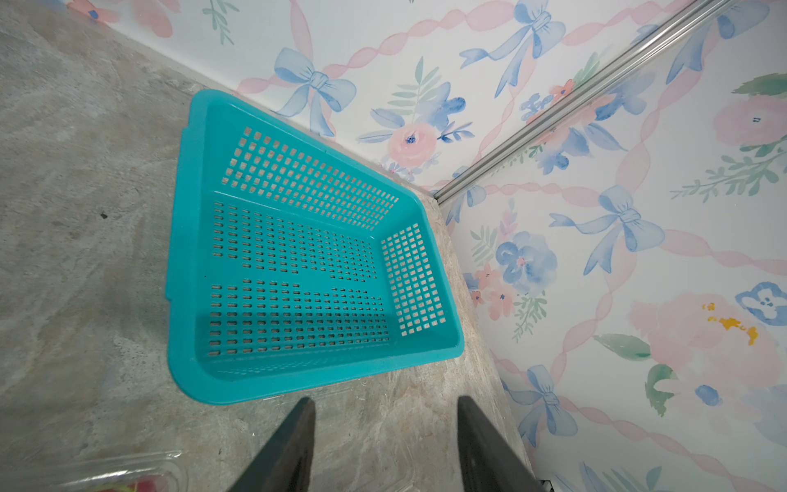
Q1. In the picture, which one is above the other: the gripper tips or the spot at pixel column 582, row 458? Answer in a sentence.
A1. In the picture, the gripper tips are above the spot at pixel column 582, row 458.

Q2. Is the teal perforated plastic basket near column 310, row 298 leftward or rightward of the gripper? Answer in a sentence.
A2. Horizontally, the teal perforated plastic basket near column 310, row 298 is offset from the gripper to the left.

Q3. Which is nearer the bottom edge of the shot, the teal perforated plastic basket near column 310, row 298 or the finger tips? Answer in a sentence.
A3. The finger tips are nearer the bottom of the shot than the teal perforated plastic basket near column 310, row 298.

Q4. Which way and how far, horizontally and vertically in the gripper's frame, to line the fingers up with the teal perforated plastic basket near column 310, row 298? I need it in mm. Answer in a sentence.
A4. In the gripper frame, pointing the fingers straight at the teal perforated plastic basket near column 310, row 298 calls for a shift of 102 mm left and 128 mm down.

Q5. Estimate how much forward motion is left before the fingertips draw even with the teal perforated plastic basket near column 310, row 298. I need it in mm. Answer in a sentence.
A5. The axial distance from the jaws to the teal perforated plastic basket near column 310, row 298 is 235 mm.

